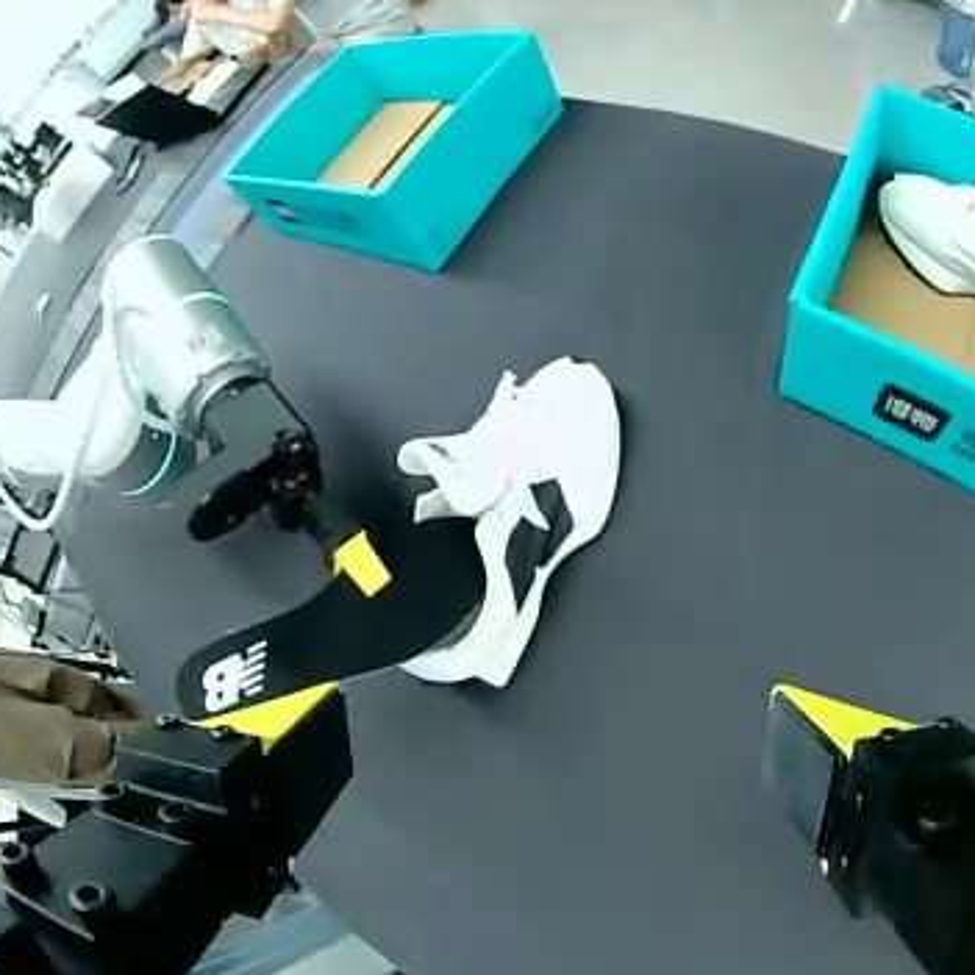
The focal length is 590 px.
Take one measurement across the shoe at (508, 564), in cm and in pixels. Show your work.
Actual size ≈ 25.2 cm
Opposite edges: (508, 373), (508, 681)
Size in the image = 681 − 373 = 308 px
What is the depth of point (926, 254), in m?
0.436
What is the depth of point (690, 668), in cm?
43.7
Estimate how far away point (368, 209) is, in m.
0.550
